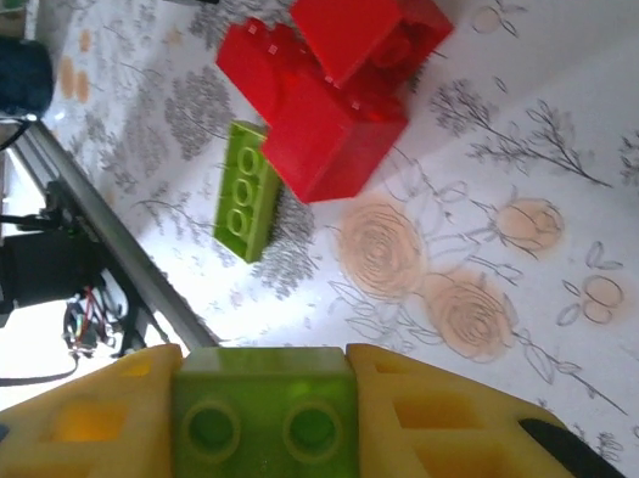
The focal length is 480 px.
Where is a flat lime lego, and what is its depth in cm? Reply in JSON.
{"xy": [247, 189], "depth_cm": 23.7}
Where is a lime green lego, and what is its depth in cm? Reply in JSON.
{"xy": [265, 420], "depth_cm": 7.1}
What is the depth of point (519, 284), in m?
0.147
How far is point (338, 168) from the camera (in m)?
0.169
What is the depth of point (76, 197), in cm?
42.7
